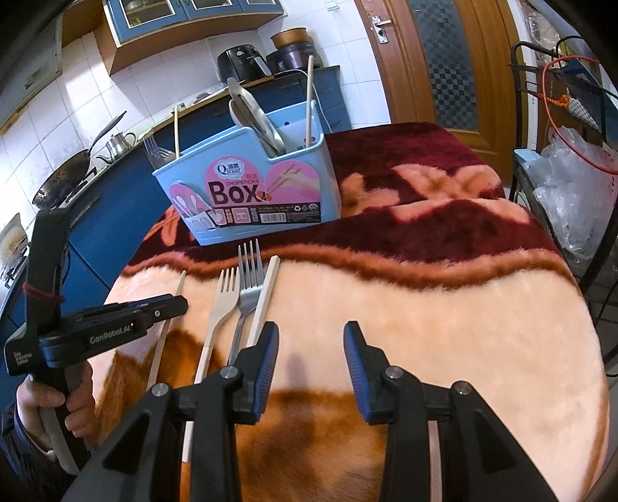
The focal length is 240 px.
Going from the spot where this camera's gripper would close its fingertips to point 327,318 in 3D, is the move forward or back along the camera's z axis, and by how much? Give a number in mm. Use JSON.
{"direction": "forward", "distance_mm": 23}

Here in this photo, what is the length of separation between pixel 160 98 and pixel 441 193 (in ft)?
4.61

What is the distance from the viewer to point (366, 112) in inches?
49.88

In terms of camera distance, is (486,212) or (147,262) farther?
(147,262)

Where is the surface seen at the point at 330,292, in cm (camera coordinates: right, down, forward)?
(1.5, 1.7, 16.6)

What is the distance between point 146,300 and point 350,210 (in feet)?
0.76

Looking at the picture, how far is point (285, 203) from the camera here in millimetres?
219

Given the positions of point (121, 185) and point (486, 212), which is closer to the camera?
point (486, 212)

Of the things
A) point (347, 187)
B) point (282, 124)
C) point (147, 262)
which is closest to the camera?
point (282, 124)

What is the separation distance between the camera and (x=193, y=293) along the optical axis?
0.21 meters

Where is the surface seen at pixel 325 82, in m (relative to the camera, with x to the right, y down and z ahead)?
(0.093, -1.093, 1.081)

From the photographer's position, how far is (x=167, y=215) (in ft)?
1.39

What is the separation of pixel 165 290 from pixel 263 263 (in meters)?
0.13

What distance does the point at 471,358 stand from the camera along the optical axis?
0.10m

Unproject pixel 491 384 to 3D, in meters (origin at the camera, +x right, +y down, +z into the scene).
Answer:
(0.097, 0.062, 0.087)

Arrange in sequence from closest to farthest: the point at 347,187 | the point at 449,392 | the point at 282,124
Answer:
the point at 449,392 → the point at 282,124 → the point at 347,187

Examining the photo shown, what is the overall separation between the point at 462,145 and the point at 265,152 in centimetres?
29.8

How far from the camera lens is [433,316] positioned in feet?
0.42

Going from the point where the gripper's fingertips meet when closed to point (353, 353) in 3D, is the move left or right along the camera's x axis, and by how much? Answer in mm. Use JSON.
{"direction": "right", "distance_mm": 18}

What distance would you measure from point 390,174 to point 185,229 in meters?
0.32

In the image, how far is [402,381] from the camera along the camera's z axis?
2.93 inches

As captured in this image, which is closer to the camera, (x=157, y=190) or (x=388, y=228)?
(x=388, y=228)

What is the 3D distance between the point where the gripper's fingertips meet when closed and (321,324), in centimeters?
2.2

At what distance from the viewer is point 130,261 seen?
345 mm

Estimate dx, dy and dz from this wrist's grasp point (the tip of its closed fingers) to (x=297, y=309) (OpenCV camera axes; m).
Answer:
(-0.009, -0.007, 0.035)

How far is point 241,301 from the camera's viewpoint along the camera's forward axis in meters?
0.18

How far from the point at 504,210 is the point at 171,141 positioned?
872 mm
